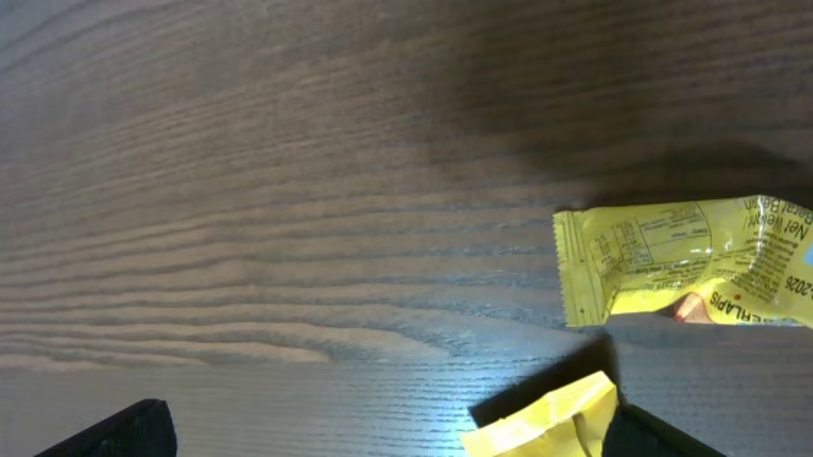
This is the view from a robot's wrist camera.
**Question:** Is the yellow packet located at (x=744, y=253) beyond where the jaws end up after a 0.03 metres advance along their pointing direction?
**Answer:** yep

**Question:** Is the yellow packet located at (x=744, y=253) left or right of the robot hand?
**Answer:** right

